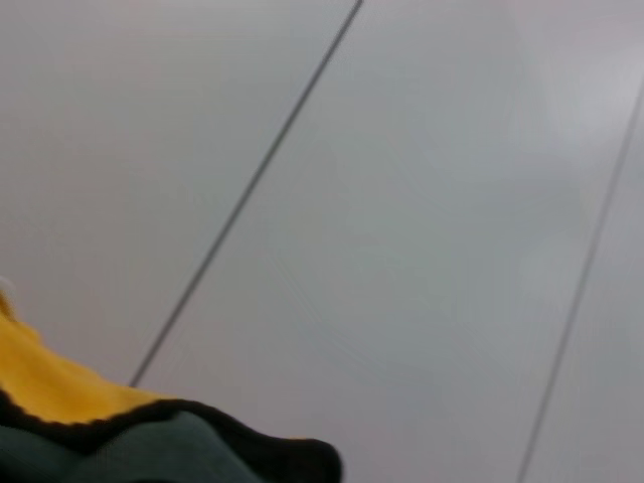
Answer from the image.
More than 50in between the camera and the point at [560, 27]? True or false?
false
Which is at less depth: the point at [501, 450] or the point at [222, 255]?
point at [222, 255]
Measure how much further back the point at [537, 318] is relative to the point at [352, 233]. Use inches. Number only.
3.8
What's the distance from my viewpoint to the point at [293, 370] in inches? Number only.
18.8
Estimate the distance that separates the point at [293, 370] and the point at [222, 255]. Use inches. Number only.
4.1
